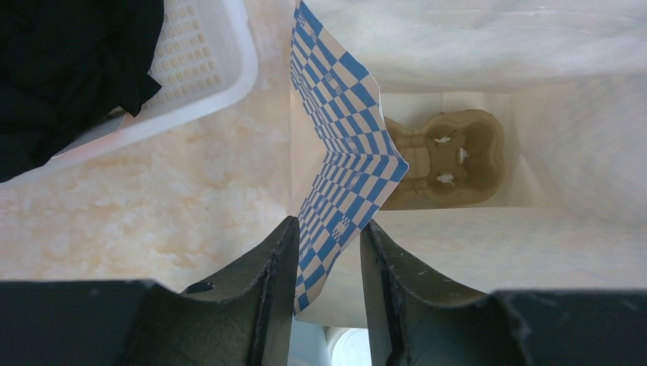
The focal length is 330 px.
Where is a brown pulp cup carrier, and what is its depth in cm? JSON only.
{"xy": [452, 152], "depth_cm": 41.2}
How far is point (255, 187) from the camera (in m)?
0.391
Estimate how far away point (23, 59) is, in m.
0.256
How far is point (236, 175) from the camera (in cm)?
38.8
